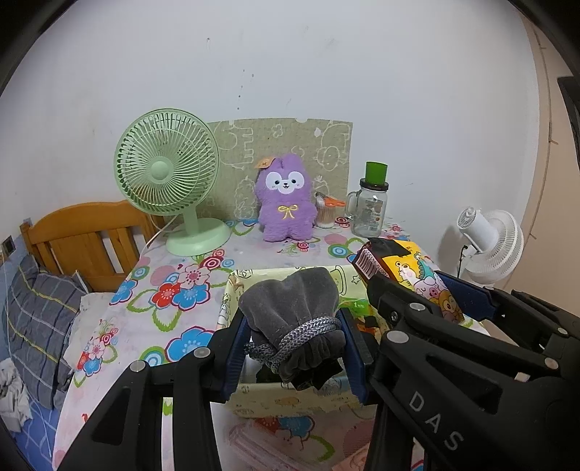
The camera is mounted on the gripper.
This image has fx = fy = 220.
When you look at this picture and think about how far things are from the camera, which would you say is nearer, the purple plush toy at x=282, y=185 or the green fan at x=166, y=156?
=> The green fan
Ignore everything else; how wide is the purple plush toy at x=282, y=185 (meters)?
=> Approximately 0.121 meters
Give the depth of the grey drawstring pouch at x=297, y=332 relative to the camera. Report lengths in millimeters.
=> Approximately 88 millimeters
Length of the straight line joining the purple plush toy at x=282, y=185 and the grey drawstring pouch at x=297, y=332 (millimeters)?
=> Approximately 455 millimeters
